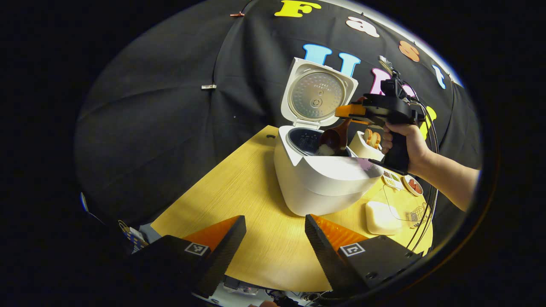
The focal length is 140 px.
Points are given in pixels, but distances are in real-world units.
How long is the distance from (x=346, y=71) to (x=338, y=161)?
68.4cm

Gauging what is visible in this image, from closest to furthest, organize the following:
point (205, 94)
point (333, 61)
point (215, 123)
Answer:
point (333, 61)
point (205, 94)
point (215, 123)

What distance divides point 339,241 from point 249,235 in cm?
25.1

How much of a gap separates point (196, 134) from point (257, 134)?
0.395m

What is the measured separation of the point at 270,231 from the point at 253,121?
28.27 inches

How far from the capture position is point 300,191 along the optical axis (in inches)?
10.64

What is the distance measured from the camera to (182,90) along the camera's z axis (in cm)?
50.9

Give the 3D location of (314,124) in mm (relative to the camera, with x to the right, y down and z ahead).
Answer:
(153, -138, 487)

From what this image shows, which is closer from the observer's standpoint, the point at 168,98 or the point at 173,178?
the point at 168,98

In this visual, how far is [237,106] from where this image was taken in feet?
2.527

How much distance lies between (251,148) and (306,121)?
10.44 inches

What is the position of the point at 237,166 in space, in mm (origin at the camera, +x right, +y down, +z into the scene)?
(-129, 40, 465)

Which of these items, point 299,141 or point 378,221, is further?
point 299,141

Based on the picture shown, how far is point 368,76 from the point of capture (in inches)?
19.93

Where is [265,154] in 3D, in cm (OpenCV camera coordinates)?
(-3.5, -0.9, 55.7)

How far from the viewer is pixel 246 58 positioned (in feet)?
1.934

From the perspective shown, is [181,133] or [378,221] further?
[181,133]

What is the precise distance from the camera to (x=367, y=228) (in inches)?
11.89

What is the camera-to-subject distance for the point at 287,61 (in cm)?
58.9

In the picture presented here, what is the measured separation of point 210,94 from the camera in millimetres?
690

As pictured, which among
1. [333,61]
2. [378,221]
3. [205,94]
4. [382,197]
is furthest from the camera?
[205,94]

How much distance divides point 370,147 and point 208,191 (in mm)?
603

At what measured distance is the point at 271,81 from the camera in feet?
2.153
